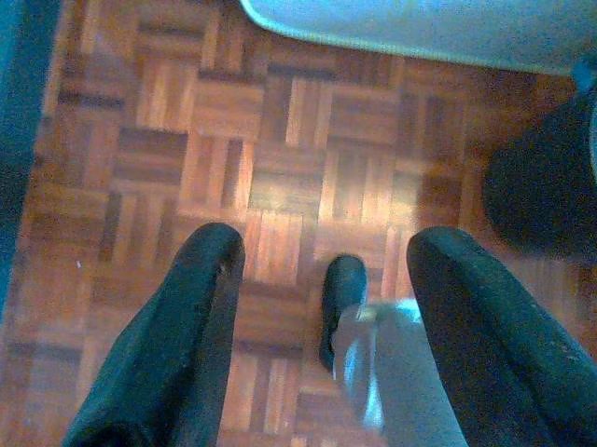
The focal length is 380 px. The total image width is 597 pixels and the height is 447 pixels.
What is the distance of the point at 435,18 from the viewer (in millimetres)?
581

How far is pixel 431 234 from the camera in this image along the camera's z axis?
0.317ft

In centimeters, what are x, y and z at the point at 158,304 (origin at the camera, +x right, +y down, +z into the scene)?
(-2.6, 1.5, 6.7)

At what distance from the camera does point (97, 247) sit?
65.8 cm

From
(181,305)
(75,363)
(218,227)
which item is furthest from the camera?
(75,363)

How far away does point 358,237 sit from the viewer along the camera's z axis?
2.177 feet

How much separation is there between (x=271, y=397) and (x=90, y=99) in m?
0.624

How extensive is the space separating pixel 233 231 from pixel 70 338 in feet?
2.267

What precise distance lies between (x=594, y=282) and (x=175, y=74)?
2.755 ft

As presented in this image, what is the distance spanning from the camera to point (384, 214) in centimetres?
66.5

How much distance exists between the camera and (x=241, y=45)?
0.677m

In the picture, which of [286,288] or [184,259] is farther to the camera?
[286,288]

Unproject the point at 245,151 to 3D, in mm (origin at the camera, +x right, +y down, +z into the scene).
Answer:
(-99, -129, 667)

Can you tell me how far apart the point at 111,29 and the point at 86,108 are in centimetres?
15.8

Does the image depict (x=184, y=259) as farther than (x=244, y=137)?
No

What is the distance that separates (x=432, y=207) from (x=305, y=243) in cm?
23.5

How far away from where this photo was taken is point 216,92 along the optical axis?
26.76 inches

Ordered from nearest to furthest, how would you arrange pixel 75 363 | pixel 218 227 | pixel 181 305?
pixel 181 305 < pixel 218 227 < pixel 75 363

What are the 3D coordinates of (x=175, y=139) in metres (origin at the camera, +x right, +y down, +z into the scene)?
(-0.226, -0.153, 0.672)

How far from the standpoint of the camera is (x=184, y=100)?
26.71 inches

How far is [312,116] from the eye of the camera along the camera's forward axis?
0.673 metres

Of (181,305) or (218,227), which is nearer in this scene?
(181,305)

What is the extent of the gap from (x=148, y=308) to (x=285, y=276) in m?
0.592
